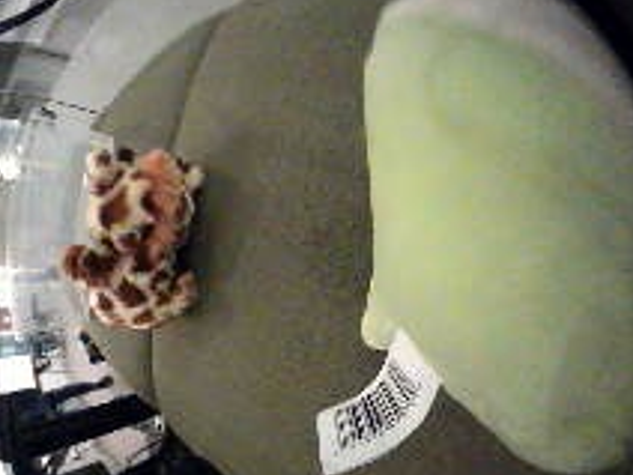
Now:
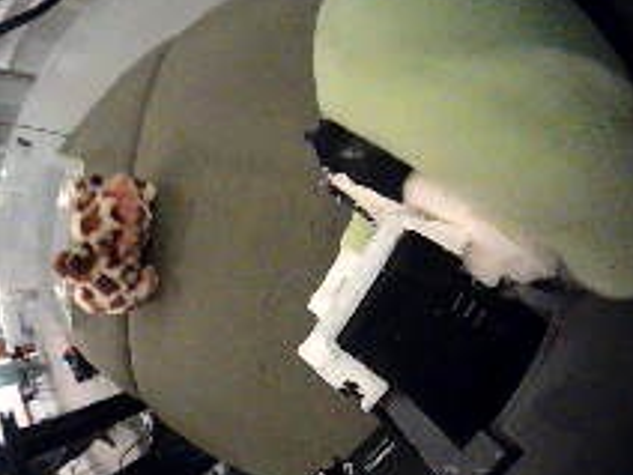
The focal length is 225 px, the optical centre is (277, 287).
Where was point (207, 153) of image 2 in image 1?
[277, 135]
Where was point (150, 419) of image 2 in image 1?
[163, 421]
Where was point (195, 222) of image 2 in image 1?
[256, 224]
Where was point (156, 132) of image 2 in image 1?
[204, 108]
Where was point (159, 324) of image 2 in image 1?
[193, 349]
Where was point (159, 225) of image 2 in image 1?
[204, 222]
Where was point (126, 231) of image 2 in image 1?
[161, 227]
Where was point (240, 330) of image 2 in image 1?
[308, 376]
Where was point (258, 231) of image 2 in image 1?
[352, 250]
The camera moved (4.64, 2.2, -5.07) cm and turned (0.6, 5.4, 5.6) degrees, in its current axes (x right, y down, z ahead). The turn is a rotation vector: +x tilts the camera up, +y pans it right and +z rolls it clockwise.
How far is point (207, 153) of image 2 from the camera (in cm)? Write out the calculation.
Same point in image 1: (277, 135)
Lens distortion: too large to triangulate
Depth ~ 20.8 cm
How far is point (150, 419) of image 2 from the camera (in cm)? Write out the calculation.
Same point in image 1: (163, 421)
Lens distortion: too large to triangulate
Depth ~ 49.4 cm
